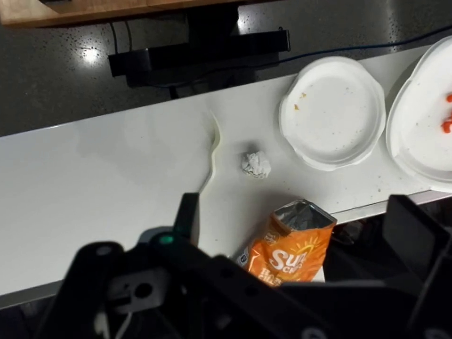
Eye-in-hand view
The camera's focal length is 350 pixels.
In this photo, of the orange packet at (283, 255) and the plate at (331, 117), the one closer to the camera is the orange packet.
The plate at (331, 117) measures 14.1 cm across.
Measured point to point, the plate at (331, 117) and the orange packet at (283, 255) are 20.1 cm apart.
